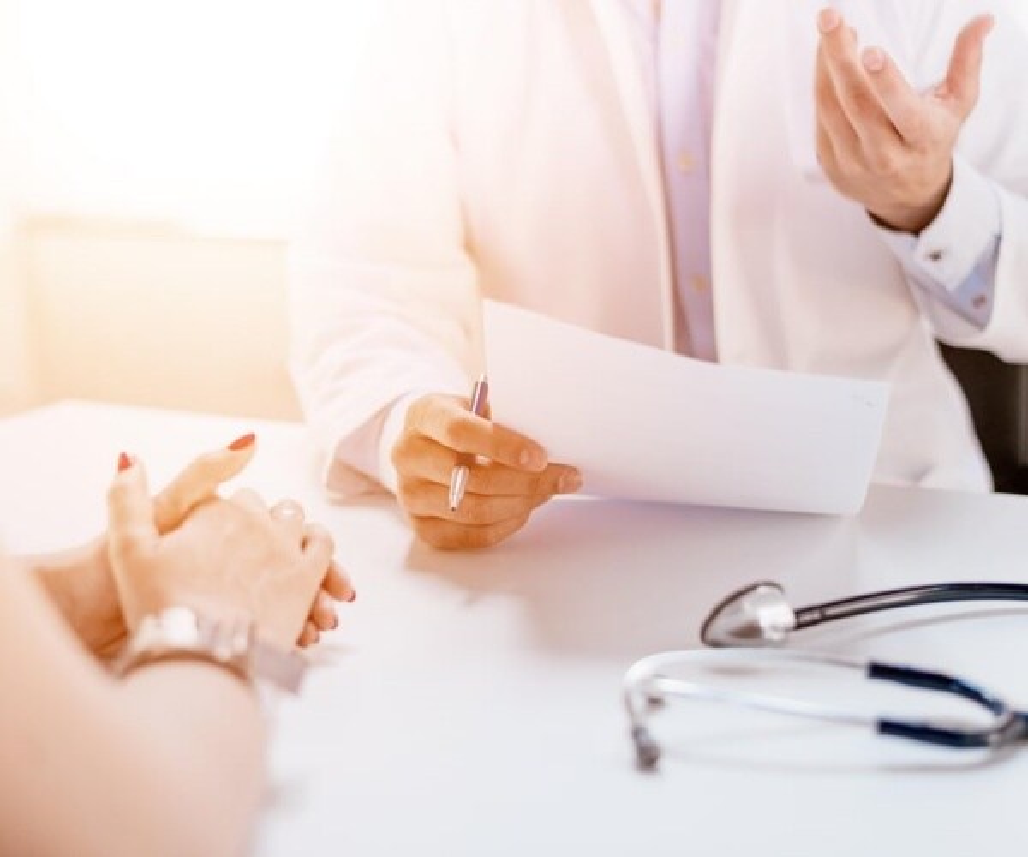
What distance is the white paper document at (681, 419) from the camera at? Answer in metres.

1.365 m

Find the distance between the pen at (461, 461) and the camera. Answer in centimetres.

141.5 cm

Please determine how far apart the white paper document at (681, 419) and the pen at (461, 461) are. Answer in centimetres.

16.0 cm

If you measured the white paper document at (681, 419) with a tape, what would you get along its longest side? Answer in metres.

0.268 m

